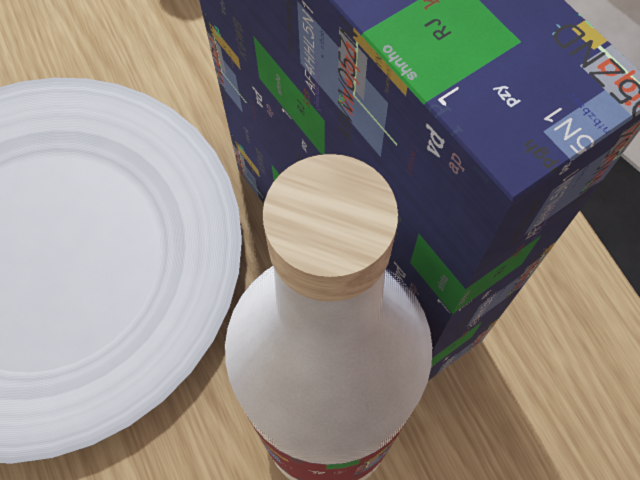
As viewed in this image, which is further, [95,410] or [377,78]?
[95,410]

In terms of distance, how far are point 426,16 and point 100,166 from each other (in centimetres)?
33.8

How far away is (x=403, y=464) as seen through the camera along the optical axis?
431mm

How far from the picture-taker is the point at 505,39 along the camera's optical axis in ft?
0.717

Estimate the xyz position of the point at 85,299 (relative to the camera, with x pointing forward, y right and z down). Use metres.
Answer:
(0.468, -0.150, 0.038)

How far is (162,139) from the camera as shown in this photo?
1.646ft

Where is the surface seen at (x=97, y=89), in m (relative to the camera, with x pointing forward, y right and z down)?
(0.514, -0.156, -0.106)

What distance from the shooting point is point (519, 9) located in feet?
0.731

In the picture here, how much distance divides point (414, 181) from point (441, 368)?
217mm

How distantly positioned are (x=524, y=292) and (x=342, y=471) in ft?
0.683

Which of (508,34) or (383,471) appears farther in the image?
(383,471)

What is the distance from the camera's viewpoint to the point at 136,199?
0.495m

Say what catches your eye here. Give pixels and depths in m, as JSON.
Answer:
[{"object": "bottle", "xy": [328, 325], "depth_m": 0.191}]

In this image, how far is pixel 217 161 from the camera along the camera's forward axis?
48.9 centimetres

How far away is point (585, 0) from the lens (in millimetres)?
1296

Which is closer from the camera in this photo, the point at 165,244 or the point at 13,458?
the point at 13,458

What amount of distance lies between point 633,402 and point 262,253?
0.814ft

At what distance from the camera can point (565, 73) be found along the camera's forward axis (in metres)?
0.214
